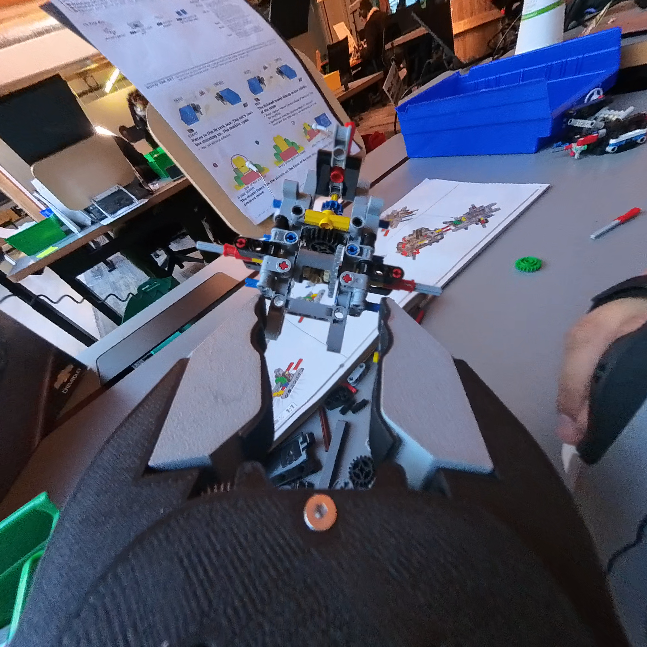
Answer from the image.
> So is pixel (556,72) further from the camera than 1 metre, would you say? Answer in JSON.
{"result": false}
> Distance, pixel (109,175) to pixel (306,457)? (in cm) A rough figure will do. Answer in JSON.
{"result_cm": 168}
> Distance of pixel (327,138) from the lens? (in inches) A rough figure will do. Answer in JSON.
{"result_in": 20}
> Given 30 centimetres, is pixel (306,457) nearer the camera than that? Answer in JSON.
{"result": true}
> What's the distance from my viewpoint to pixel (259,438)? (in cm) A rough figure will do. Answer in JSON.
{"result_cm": 7}
